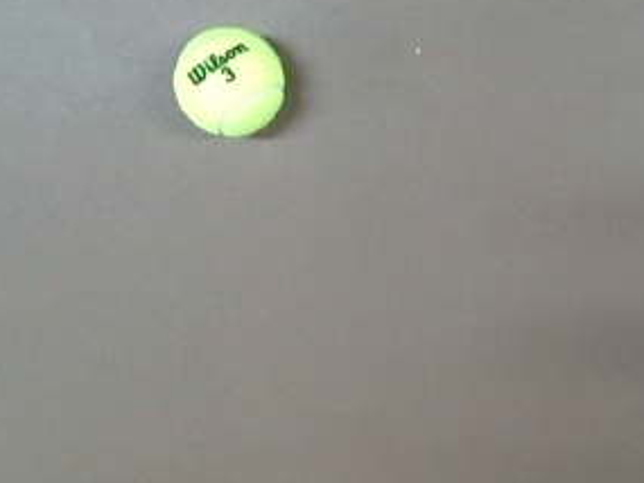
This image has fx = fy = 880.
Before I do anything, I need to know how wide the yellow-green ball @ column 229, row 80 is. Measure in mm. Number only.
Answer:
66
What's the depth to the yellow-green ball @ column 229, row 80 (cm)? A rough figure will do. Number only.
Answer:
54
